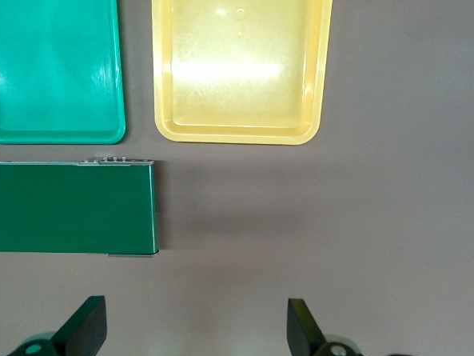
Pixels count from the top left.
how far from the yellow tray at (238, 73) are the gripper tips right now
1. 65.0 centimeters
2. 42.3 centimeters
2. 42.3 centimeters
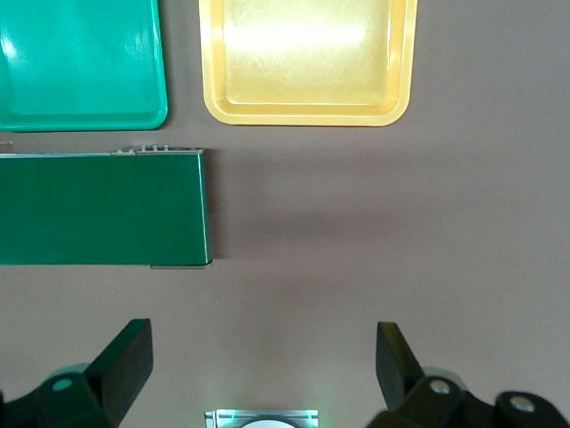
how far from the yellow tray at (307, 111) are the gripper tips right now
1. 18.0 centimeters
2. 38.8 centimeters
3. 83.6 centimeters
2. 38.8 centimeters
